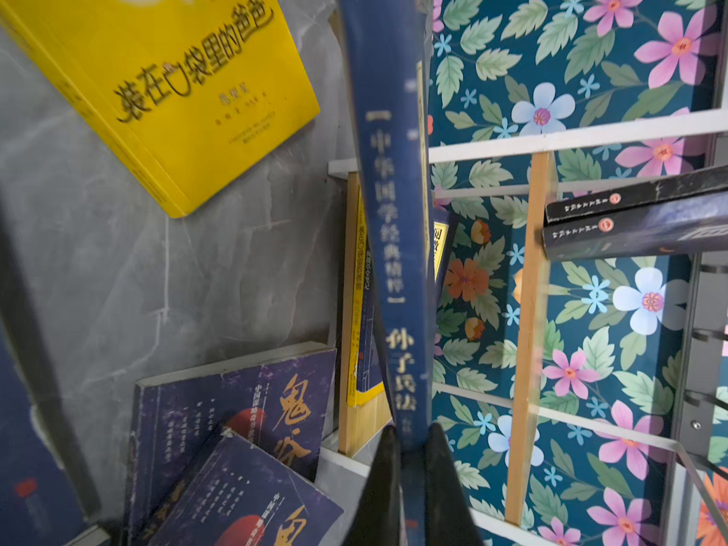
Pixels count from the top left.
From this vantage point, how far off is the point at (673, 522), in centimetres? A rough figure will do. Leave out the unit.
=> 36
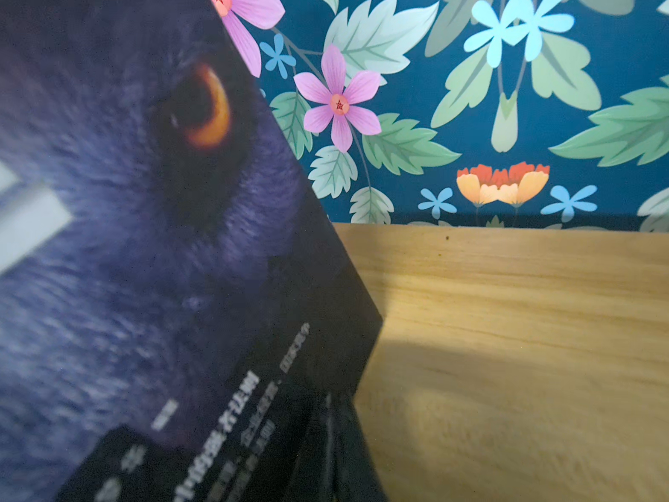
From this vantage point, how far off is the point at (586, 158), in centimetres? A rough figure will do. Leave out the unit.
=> 19
